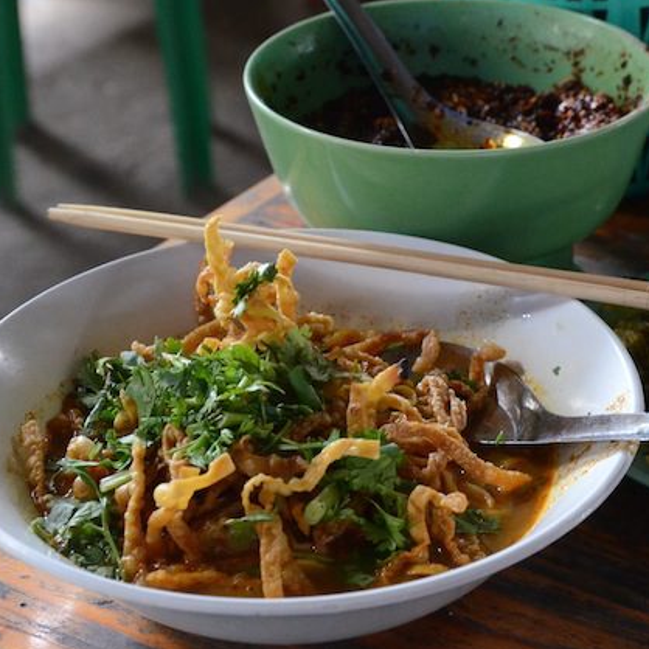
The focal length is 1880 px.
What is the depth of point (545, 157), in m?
0.66
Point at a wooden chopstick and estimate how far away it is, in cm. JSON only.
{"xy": [393, 260], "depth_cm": 64.4}
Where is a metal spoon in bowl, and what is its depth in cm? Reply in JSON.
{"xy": [533, 416], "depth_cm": 61.4}
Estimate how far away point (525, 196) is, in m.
0.67
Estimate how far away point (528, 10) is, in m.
0.76
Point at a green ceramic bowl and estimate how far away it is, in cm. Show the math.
Location: (446, 177)
Opposite edges: (253, 115), (645, 134)
Span in pixels = sqrt((645 - 253)^2 + (134 - 115)^2) = 392 px
Actual span ≈ 14.4 cm
Distance = focal length * actual span / span in pixels = 1880 * 14.4 / 392 = 69.1 cm
